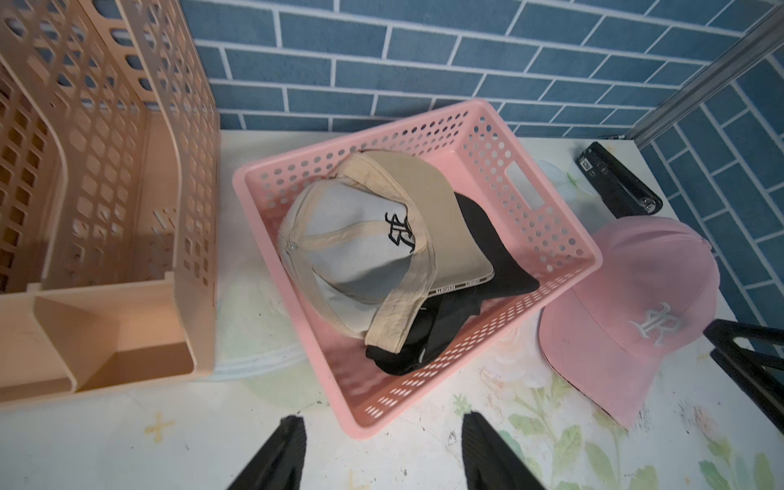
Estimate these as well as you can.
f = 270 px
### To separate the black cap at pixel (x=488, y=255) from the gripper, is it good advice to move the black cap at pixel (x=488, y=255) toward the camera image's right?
Yes

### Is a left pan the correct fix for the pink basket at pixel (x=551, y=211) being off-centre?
No

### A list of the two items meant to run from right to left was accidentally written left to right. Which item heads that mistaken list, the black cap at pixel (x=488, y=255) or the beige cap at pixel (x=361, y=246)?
The beige cap

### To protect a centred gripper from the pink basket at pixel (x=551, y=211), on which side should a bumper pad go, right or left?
Right

